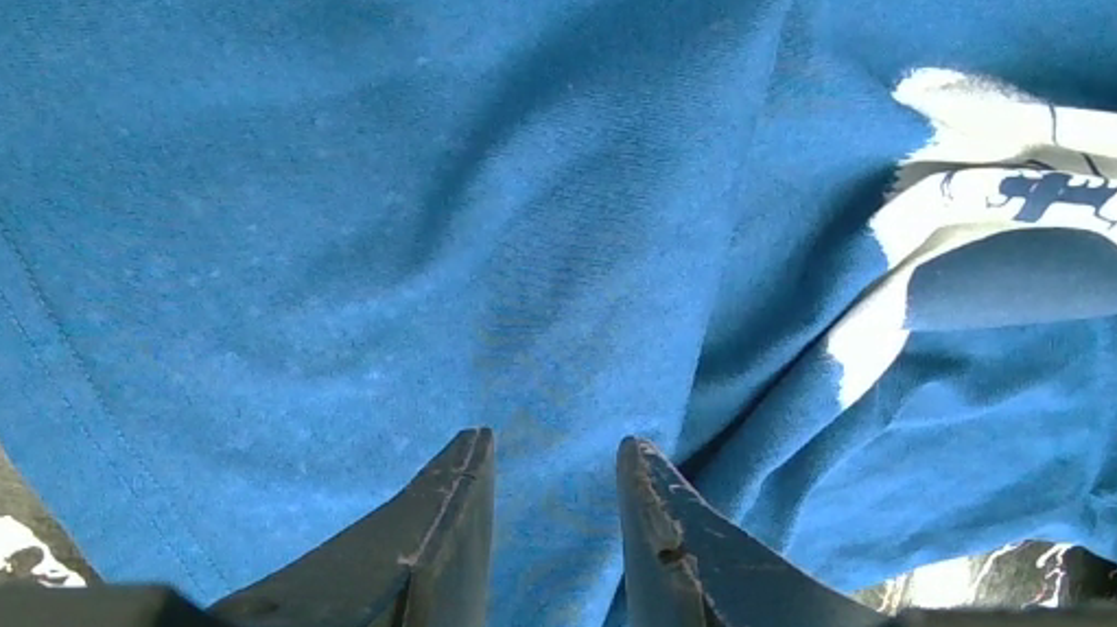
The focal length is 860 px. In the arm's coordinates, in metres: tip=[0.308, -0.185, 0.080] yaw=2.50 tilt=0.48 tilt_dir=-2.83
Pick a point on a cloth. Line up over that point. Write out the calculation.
Cloth: pixel (309, 145)
Spot straight below the gripper: (483, 309)
Gap right in the picture ≈ -0.035 m
Gap up in the picture ≈ 0.040 m
Picture right, in the arm's axes = (cos(yaw), sin(yaw)) = (cos(2.50), sin(2.50)) = (-0.801, 0.598)
Picture up, in the arm's axes = (-sin(yaw), cos(yaw)) = (-0.598, -0.801)
Move = gap right × picture right + gap up × picture up = -0.035 × (-0.801, 0.598) + 0.040 × (-0.598, -0.801) = (0.004, -0.053) m
New position = tip + move = (0.308, -0.185) + (0.004, -0.053) = (0.312, -0.238) m
Length of the move = √(0.004² + (-0.053)²) = 0.053 m
Lined up already (within 0.02 m)? 0.053 ≥ 0.02, so no
